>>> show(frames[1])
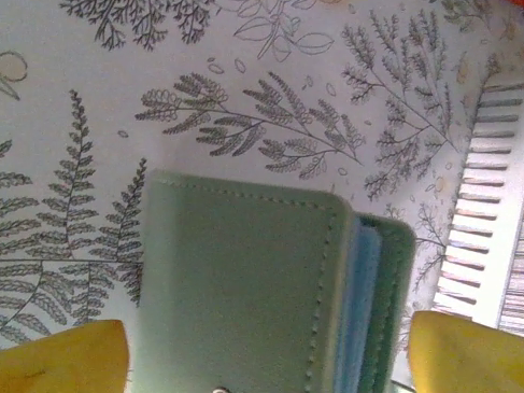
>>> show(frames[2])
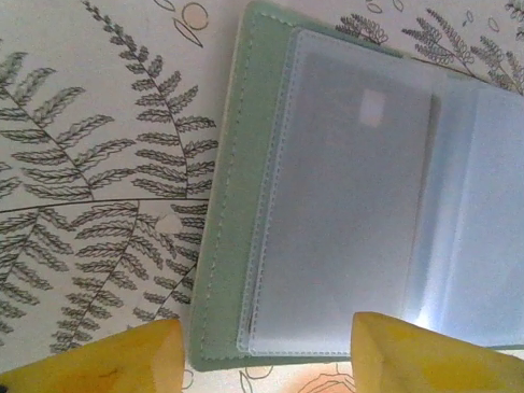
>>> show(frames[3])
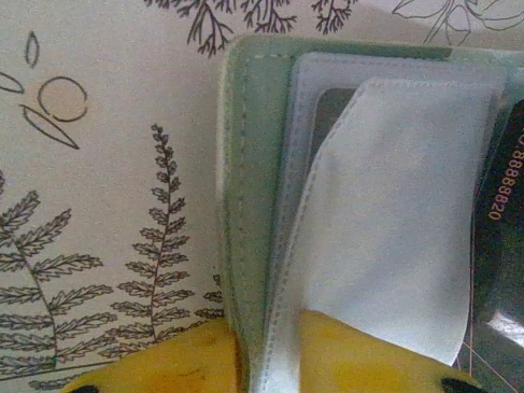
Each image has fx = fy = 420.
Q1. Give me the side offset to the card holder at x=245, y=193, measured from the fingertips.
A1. left by 0.5 centimeters

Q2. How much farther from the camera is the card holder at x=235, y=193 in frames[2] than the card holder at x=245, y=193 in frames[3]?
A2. 3.1 centimeters

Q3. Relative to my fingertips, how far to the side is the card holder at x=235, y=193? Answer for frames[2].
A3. left by 0.9 centimeters

